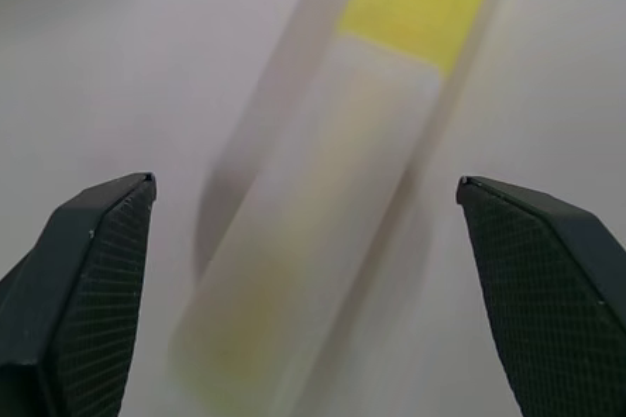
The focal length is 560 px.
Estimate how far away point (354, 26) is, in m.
0.12
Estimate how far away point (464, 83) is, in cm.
12.5
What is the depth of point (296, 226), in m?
0.10
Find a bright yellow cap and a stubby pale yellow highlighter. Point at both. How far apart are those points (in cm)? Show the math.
Bright yellow cap: pixel (416, 0), depth ≈ 11.5 cm
Stubby pale yellow highlighter: pixel (253, 330), depth ≈ 9.8 cm
Difference in the image plane ≈ 7.1 cm
Depth difference = 11.5 − 9.8 = 1.7 cm
Total distance = √(difference in the image plane² + depth difference²) = √(7.1² + 1.7²) = 7.3 cm
